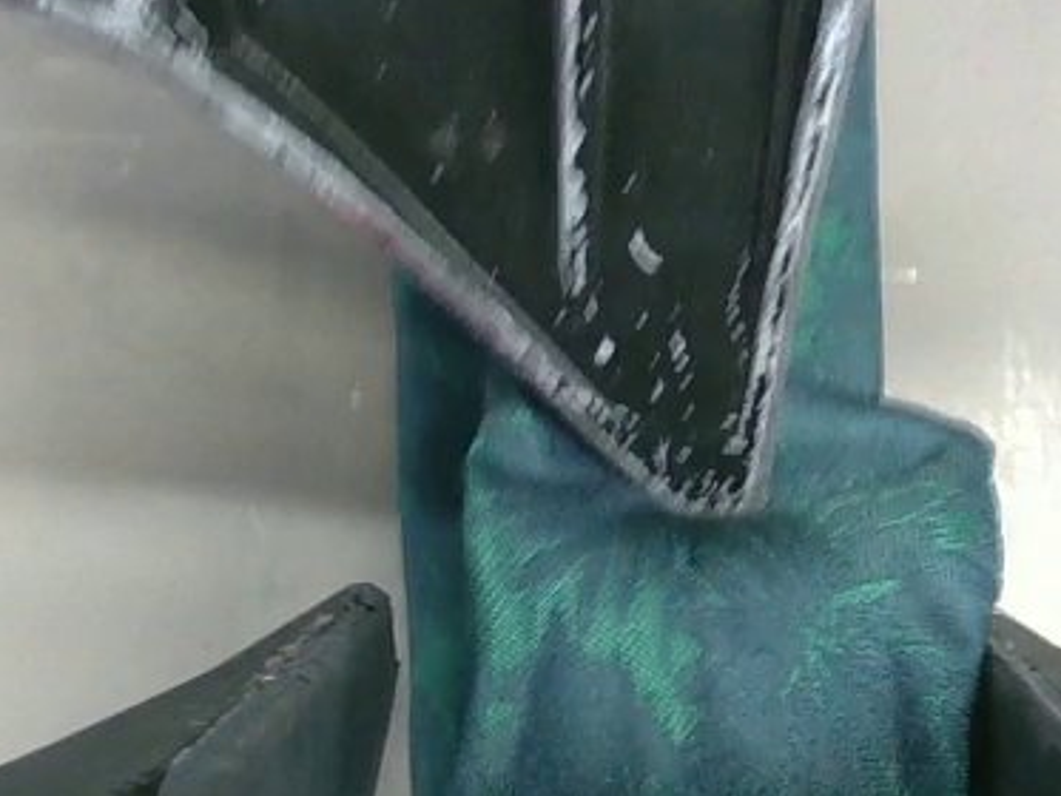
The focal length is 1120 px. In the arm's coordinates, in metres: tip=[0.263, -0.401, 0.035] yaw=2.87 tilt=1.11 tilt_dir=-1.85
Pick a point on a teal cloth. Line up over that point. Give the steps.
Teal cloth: pixel (689, 729)
Going straight down, the gripper lands at: (650, 610)
Gap right in the image: about 0.004 m
Gap up in the image: about -0.015 m
Image right, in the arm's axes = (cos(yaw), sin(yaw)) = (cos(2.87), sin(2.87)) = (-0.963, 0.268)
Image up, in the arm's axes = (-sin(yaw), cos(yaw)) = (-0.268, -0.963)
Move = gap right * image right + gap up * image up = 0.004 * (-0.963, 0.268) + (-0.015) * (-0.268, -0.963) = (0.000, 0.016) m
Goal = tip + move = (0.263, -0.401) + (0.000, 0.016) = (0.263, -0.385) m
Length of the move = sqrt(0.000^2 + 0.016^2) = 0.016 m
Lined up before the move (within 0.02 m)? 0.016 < 0.02, so yes
